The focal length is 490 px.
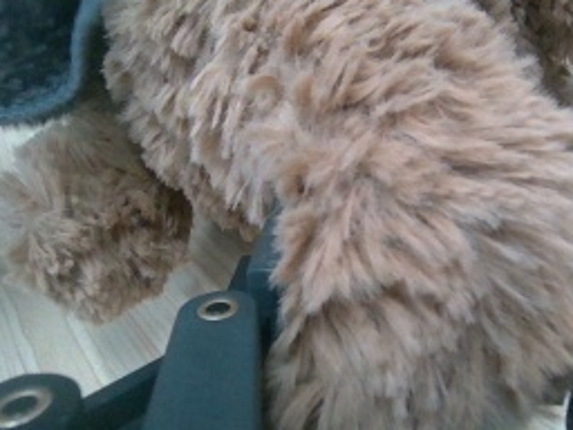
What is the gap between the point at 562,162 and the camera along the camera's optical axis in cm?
6.4

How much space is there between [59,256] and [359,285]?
0.09 metres

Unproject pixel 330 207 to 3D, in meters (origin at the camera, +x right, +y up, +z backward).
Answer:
(0.006, 0.001, -0.069)

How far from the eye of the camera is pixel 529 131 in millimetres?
65

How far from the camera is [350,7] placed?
7.6 centimetres

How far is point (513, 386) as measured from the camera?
61 mm

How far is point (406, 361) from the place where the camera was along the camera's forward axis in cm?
6.1

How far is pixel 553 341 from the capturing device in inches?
2.40

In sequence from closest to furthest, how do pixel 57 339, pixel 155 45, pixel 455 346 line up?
pixel 455 346 < pixel 155 45 < pixel 57 339

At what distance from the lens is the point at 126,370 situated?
183 millimetres

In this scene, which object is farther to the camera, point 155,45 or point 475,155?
point 155,45

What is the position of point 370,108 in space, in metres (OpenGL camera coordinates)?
(0.013, 0.016, -0.071)

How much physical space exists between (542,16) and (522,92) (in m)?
0.06

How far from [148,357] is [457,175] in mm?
148

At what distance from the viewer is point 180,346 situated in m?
0.07

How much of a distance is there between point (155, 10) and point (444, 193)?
0.229ft

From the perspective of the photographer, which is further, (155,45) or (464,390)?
(155,45)

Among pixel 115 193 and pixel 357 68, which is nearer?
pixel 357 68

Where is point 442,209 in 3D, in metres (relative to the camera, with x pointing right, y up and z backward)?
(0.021, 0.001, -0.063)

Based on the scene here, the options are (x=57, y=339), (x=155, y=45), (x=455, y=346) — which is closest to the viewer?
(x=455, y=346)

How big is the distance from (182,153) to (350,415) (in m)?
0.06

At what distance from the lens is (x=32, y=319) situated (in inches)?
9.18
